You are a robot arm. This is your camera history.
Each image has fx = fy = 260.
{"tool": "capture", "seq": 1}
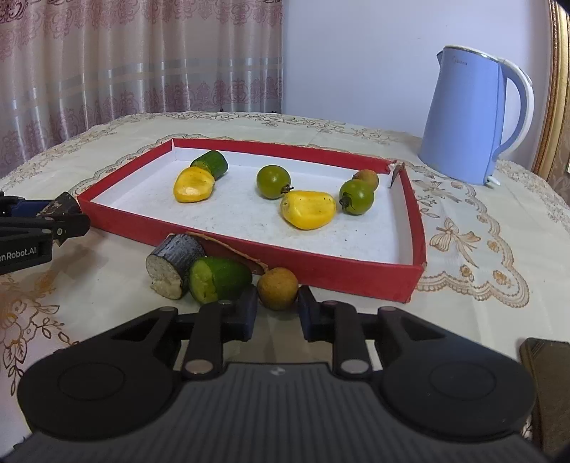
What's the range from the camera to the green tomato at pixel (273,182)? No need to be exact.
26 centimetres
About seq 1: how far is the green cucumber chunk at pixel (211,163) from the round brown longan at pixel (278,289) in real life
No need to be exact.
20 centimetres
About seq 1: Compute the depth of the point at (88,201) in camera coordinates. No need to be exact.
21 centimetres
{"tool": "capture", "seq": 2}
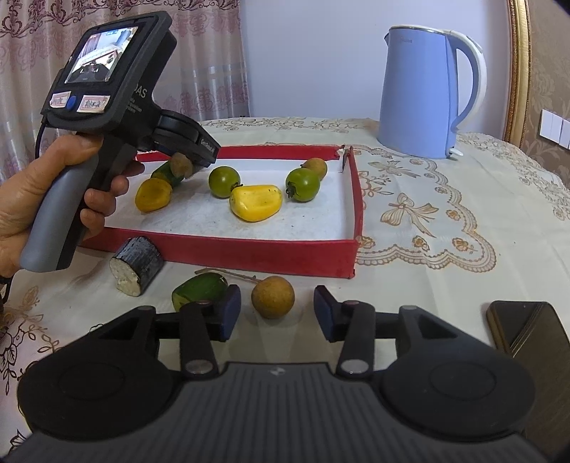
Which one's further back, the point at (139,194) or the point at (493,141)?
The point at (493,141)
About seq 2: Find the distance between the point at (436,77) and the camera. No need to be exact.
32 centimetres
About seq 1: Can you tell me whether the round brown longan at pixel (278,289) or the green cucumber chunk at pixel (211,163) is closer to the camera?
The round brown longan
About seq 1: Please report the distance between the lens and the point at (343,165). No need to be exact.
31 centimetres
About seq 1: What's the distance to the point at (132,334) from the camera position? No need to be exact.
7 centimetres
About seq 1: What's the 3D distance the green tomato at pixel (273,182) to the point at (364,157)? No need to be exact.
12 centimetres
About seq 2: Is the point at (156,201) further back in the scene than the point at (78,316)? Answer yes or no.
Yes
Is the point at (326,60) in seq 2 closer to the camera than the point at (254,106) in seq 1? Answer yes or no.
Yes
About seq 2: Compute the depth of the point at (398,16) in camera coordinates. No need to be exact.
72 centimetres
